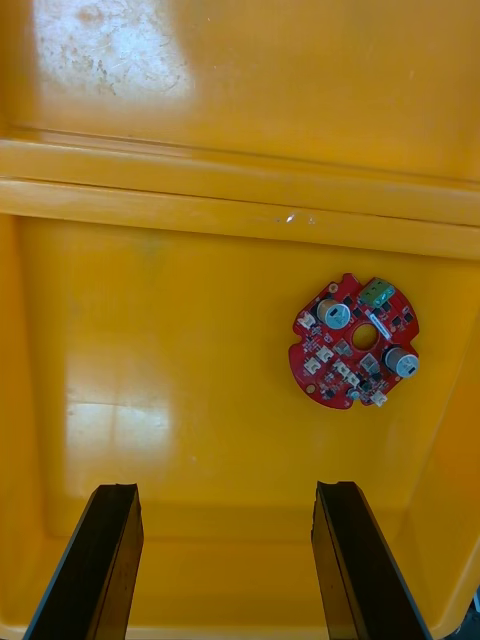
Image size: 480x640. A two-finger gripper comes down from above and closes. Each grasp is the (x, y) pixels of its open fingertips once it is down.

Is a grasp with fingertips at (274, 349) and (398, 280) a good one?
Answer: Yes

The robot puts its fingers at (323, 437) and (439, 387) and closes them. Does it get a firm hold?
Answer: No

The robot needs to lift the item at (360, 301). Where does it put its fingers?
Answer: [[293, 389], [413, 327]]

